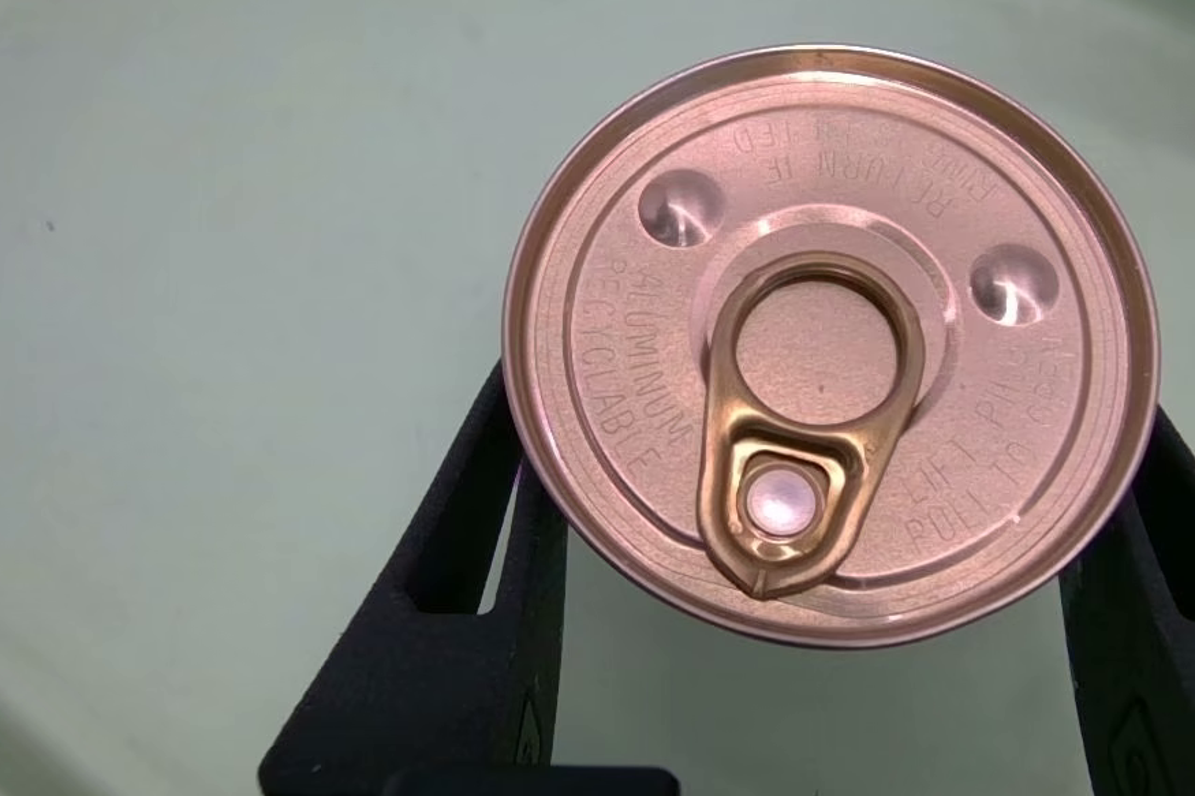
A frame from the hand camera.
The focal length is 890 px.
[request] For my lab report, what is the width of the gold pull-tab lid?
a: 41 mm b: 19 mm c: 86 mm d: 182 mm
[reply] b: 19 mm
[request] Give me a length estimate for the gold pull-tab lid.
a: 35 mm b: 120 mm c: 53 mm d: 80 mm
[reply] a: 35 mm
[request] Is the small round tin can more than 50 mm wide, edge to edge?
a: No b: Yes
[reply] b: Yes
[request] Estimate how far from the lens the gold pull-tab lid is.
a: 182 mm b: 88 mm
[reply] b: 88 mm
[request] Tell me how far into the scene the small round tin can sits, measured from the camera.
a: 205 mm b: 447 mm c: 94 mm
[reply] c: 94 mm
